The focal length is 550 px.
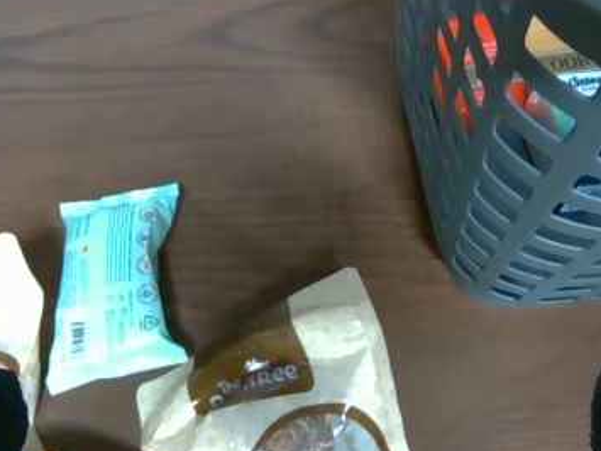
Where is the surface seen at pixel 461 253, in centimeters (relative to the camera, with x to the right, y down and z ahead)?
(8.9, 1.5, 30.8)

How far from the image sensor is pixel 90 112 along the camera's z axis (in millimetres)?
442

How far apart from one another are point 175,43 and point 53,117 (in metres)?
0.121

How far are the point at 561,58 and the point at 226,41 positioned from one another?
366 mm

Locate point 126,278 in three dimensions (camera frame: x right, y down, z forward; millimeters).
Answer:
(-108, 33, 337)

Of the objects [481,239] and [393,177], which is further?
[393,177]

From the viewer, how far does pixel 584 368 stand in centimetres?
34.1

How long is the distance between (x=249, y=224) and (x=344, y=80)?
0.149 metres

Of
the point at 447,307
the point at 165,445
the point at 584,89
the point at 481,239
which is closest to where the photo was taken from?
the point at 584,89

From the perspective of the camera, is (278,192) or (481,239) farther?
(278,192)

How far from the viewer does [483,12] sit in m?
0.183

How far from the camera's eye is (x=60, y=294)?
1.132ft

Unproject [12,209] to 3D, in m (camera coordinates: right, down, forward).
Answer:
(-0.216, -0.012, 0.403)

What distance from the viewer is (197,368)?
1.073ft

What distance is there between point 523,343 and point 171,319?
0.737ft

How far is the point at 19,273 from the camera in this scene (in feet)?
1.050

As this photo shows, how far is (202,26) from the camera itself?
0.482 meters

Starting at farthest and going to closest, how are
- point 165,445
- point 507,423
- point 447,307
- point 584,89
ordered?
point 447,307
point 507,423
point 165,445
point 584,89

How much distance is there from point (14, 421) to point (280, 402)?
209 millimetres

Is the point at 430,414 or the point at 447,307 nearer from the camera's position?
the point at 430,414

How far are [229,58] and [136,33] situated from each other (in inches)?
3.64

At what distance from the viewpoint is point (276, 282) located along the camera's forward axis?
1.219 ft

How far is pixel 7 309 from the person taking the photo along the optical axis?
1.057 ft
